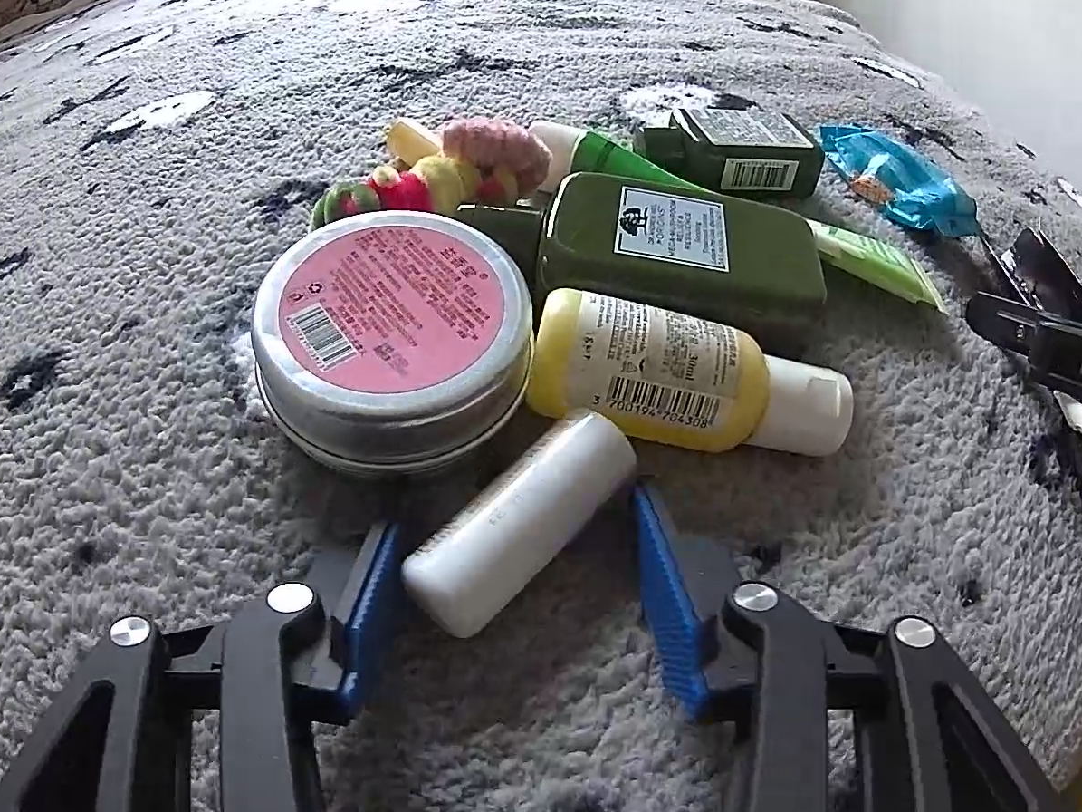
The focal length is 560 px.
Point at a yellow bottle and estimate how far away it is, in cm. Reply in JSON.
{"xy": [650, 372], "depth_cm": 11.9}
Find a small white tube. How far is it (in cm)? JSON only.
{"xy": [521, 519], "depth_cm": 9.9}
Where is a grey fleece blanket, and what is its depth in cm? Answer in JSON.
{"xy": [71, 331], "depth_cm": 14.2}
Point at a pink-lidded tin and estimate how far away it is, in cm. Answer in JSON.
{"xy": [392, 333], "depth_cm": 11.5}
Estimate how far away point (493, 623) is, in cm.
9.9
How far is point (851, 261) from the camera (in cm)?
16.4
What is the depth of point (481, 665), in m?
0.093
